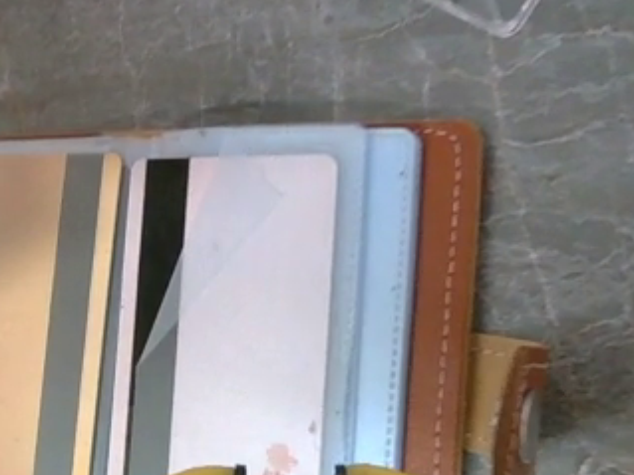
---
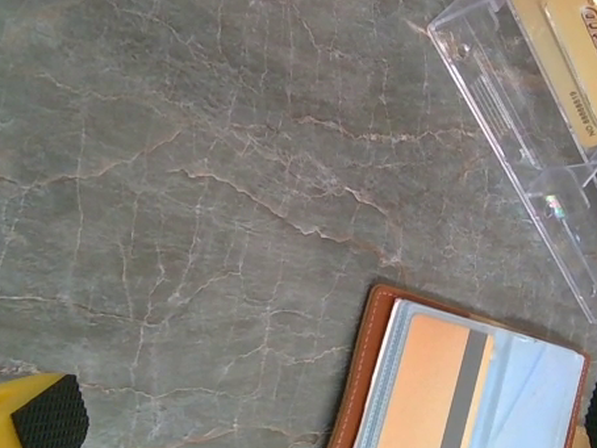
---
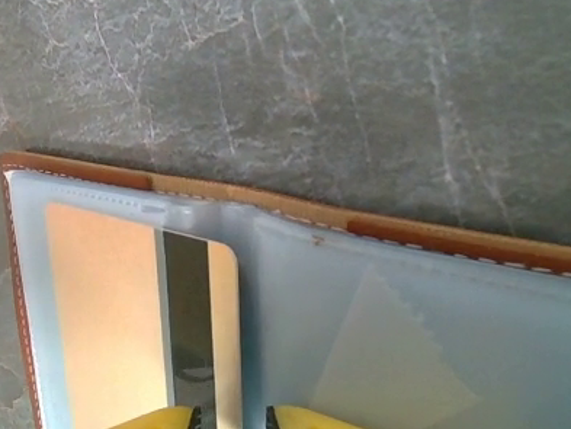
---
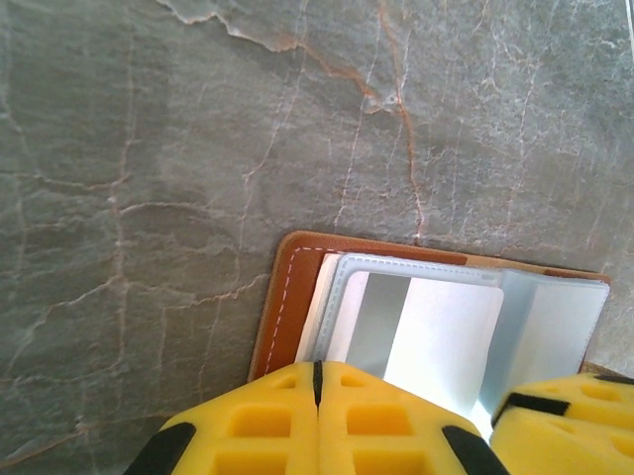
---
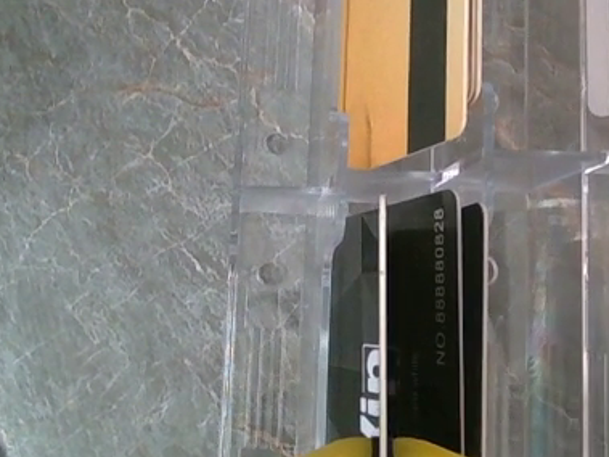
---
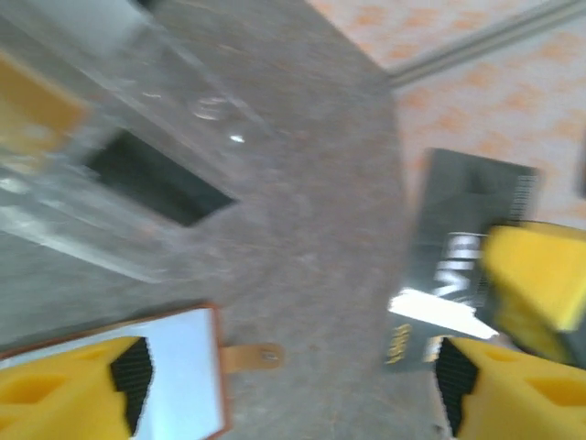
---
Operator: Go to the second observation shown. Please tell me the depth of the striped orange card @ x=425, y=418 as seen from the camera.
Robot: around 0.222 m
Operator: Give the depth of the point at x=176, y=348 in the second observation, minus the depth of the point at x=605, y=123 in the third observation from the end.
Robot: 0.049 m
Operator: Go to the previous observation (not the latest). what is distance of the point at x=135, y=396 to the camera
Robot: around 0.176 m
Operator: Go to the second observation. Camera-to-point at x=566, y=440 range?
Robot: around 0.272 m
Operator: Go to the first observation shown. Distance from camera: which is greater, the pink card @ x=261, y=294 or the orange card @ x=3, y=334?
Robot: the orange card
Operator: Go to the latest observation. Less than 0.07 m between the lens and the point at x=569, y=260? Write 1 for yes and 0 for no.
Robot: 0
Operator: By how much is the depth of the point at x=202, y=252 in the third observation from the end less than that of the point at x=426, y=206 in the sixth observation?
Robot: 0.052 m
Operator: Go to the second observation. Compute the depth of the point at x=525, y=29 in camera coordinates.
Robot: around 0.218 m
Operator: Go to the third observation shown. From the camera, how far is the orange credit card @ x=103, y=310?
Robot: around 0.116 m
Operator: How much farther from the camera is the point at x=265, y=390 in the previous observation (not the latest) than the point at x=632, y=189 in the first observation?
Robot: 0.034 m
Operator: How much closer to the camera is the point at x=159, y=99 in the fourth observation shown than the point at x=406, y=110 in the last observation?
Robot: 0.728 m
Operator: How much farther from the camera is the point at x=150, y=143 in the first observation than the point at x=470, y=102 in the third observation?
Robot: 0.109 m
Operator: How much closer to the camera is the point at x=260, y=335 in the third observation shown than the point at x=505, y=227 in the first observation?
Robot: 0.057 m
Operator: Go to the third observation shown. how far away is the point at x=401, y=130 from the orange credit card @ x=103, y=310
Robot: around 0.073 m
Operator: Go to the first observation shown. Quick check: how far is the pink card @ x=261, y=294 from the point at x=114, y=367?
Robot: around 0.044 m
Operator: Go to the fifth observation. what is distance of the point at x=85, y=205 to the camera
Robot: around 0.183 m
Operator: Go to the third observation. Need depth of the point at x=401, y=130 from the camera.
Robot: around 0.079 m
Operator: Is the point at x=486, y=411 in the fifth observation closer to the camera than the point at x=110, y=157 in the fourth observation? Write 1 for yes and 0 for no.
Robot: 0
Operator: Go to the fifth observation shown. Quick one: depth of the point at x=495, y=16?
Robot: around 0.183 m
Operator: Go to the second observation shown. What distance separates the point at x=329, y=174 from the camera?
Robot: around 0.206 m
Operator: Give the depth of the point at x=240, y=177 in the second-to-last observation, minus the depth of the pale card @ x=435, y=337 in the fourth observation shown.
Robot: 0.070 m
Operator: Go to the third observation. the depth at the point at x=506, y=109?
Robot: around 0.071 m
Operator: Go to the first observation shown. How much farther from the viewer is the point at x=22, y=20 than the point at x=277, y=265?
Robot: around 0.063 m
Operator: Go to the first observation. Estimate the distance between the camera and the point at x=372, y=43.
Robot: around 0.167 m
